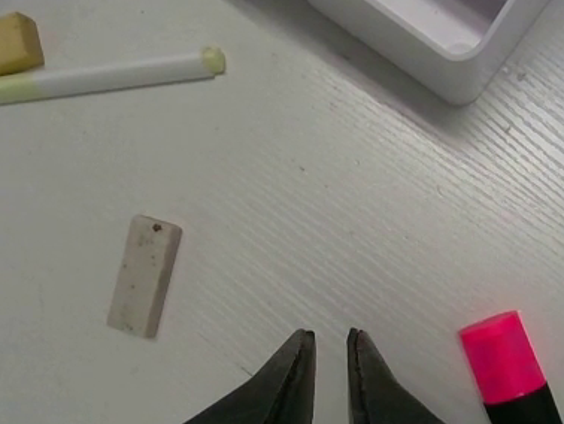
[INFO] distance camera to the surface at x=384, y=126: 0.26 metres
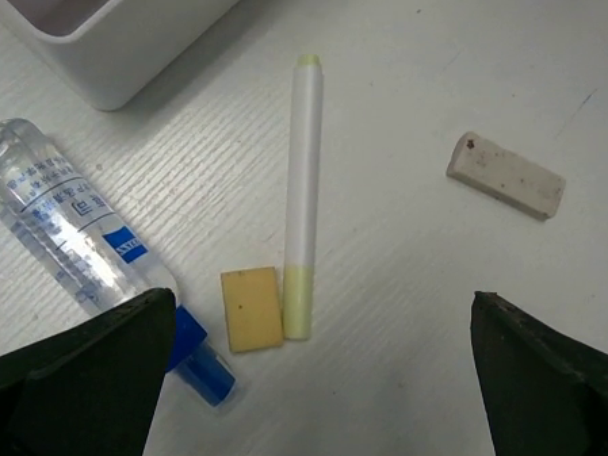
[INFO] distance camera to the surface at x=333, y=167: 0.24 metres
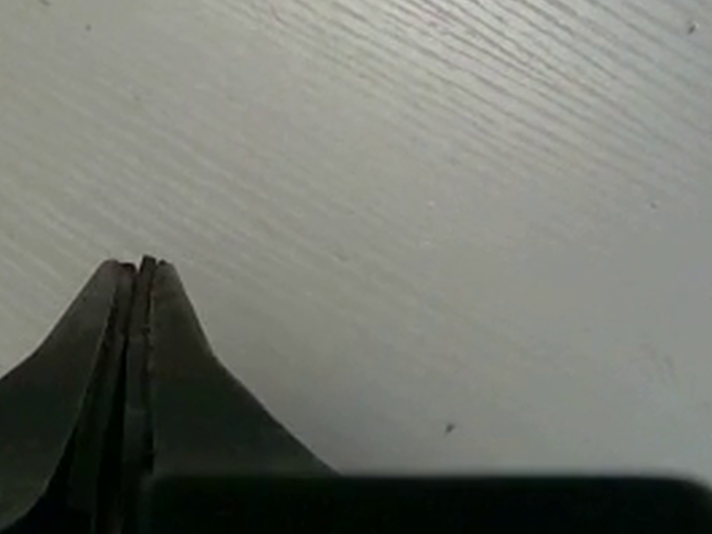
[INFO] distance camera to the surface at x=146, y=401: 0.09 metres
